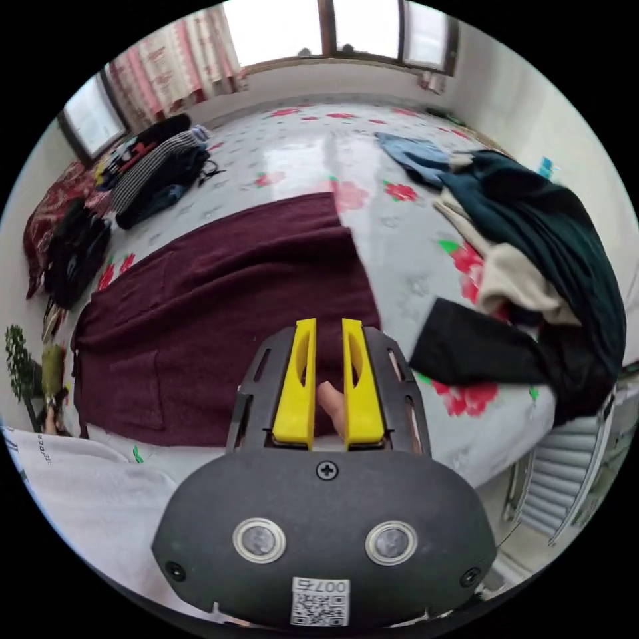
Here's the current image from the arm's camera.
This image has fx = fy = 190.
depth from camera for the spot at (211, 400)
No need to be exact. Reply in plain English.
=> The distance between the lens and the spot at (211, 400) is 11 in.
What depth would a depth sensor at the camera report for the spot at (226, 340)? No need to be exact. Reply in plain English.
=> In this image, the depth of the spot at (226, 340) is roughly 13 in.
Length of the straight line joining the spot at (394, 308) and the spot at (459, 456)? No need to be exact. Reply in plain English.
=> Measured in 3D, the distance from the spot at (394, 308) to the spot at (459, 456) is 13 in.
